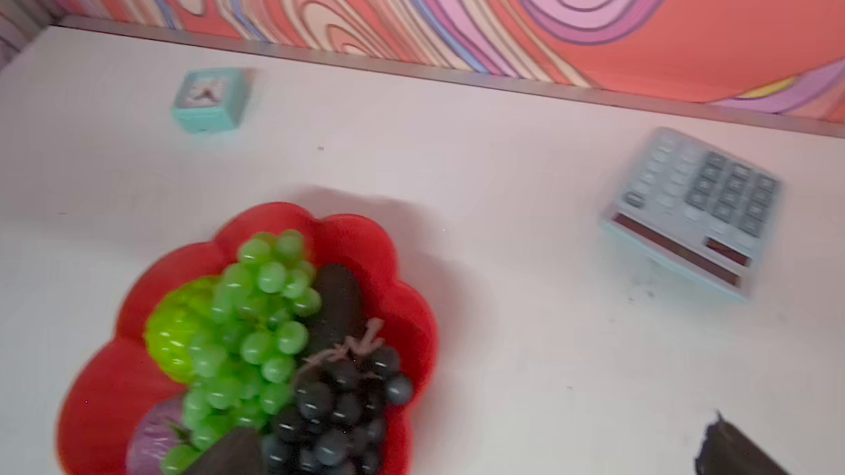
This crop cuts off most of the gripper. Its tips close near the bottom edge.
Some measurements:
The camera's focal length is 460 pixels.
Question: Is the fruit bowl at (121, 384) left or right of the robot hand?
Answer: left

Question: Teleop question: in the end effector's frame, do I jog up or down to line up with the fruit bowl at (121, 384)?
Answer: down

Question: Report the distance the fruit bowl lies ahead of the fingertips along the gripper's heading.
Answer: ~174 mm

